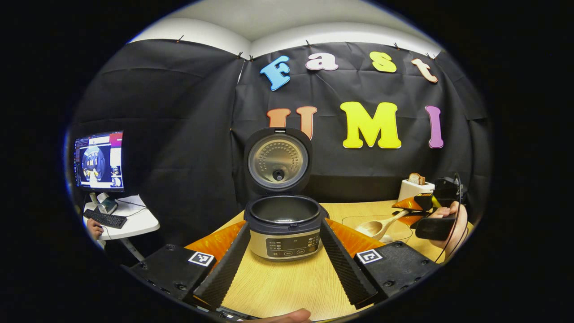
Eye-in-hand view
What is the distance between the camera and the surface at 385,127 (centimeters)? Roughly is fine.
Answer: approx. 57 centimeters
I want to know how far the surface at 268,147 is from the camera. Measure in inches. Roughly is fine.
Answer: approx. 17 inches
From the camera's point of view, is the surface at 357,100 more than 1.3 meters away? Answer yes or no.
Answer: no
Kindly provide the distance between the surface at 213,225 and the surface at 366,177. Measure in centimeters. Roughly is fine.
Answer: approx. 103 centimeters
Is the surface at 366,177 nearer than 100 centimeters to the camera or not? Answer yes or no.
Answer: yes
